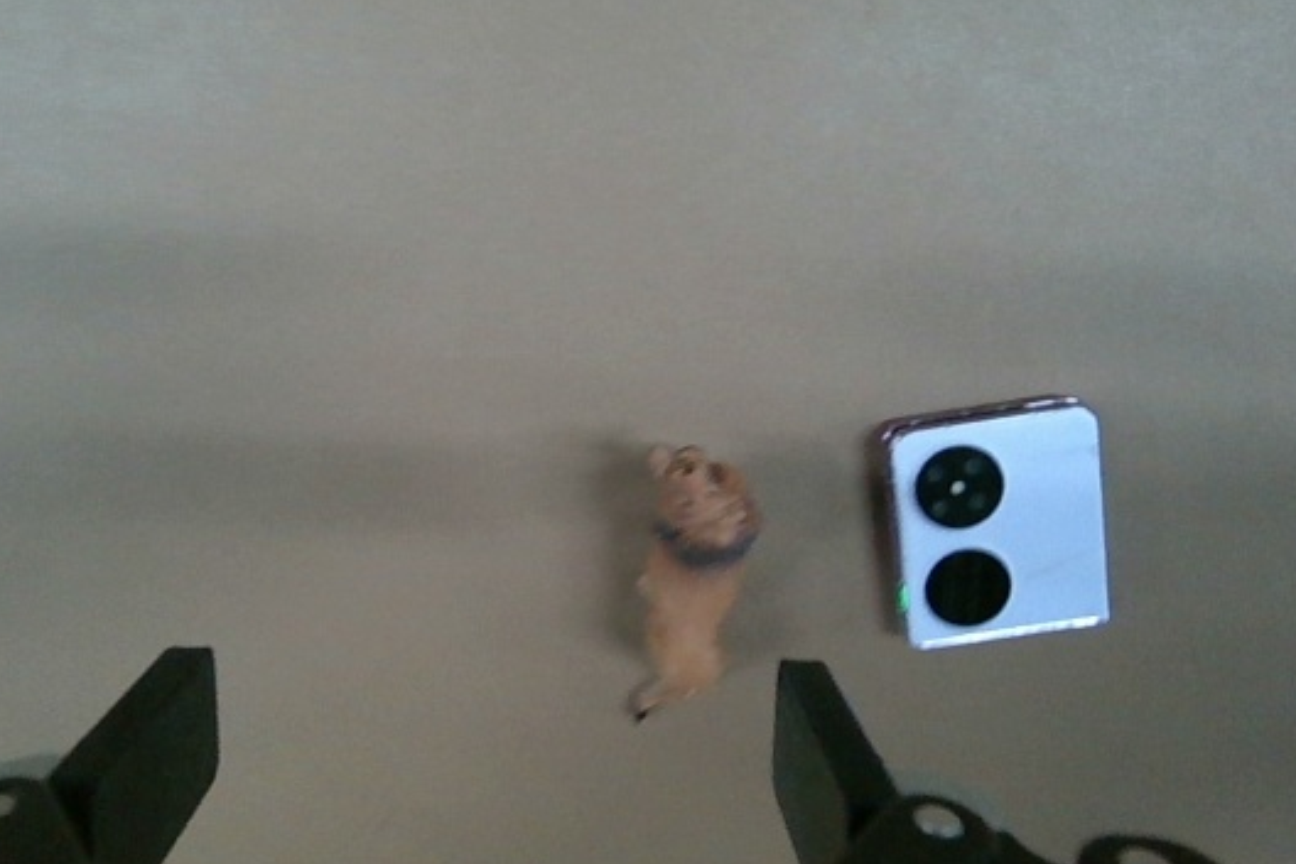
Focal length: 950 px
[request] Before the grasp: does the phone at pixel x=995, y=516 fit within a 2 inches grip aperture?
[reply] no
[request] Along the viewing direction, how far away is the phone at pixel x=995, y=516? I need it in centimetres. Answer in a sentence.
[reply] The range from the camera to the phone at pixel x=995, y=516 is 35.0 centimetres.
